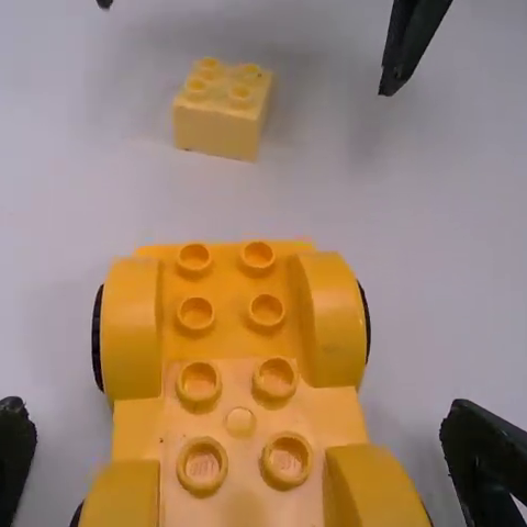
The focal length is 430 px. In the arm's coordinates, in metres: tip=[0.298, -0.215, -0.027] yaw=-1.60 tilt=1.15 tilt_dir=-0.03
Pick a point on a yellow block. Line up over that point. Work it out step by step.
Yellow block: at (222, 101)
Where the gripper would land: (235, 423)
Offset right in the image: about -0.004 m
Offset up in the image: about 0.111 m
Image right, in the arm's axes = (cos(yaw), sin(yaw)) = (cos(-1.60), sin(-1.60)) = (-0.029, -1.000)
Image up, in the arm's axes = (-sin(yaw), cos(yaw)) = (1.000, -0.029)
Move = offset right * image right + offset up * image up = -0.004 * (-0.029, -1.000) + 0.111 * (1.000, -0.029) = (0.111, 0.001) m
Target = tip + move = (0.298, -0.215) + (0.111, 0.001) = (0.409, -0.214) m
Distance to move = sqrt(0.111^2 + 0.001^2) = 0.111 m
Lined up already (within 0.02 m)? 0.111 >= 0.02, so no
